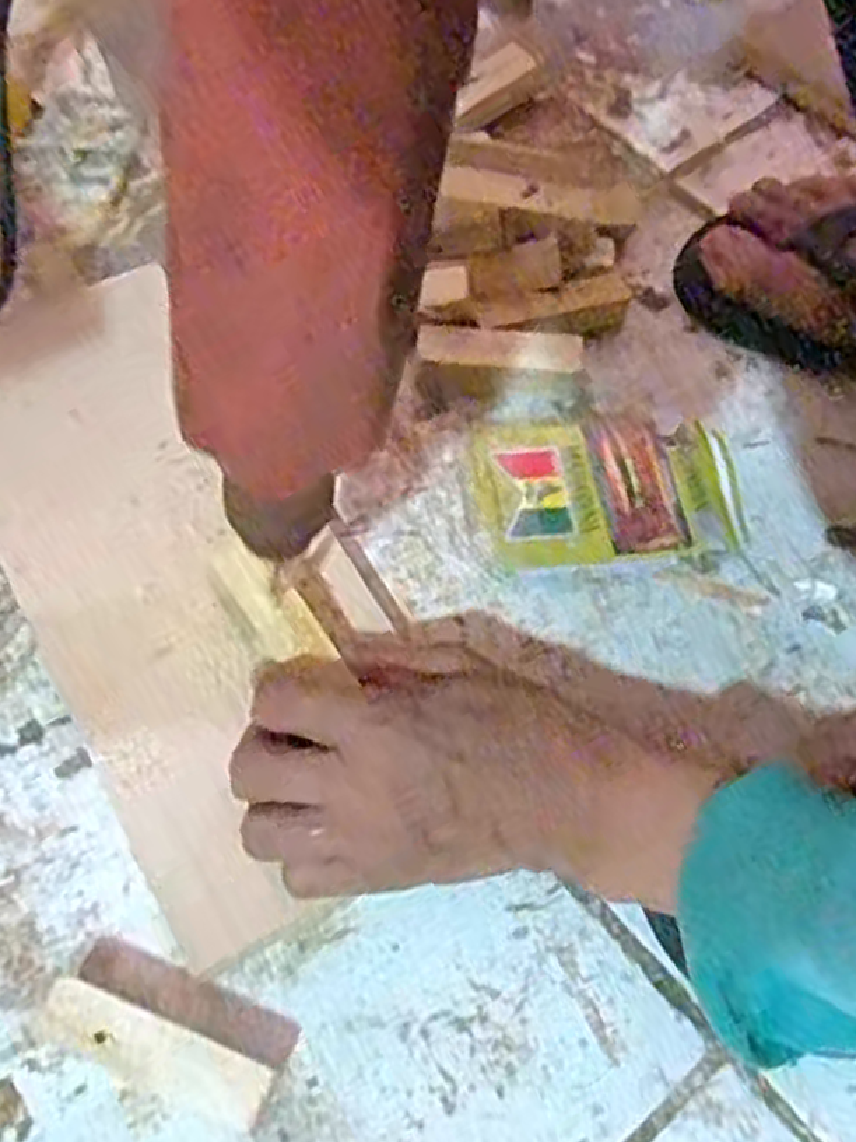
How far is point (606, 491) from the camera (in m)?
0.460
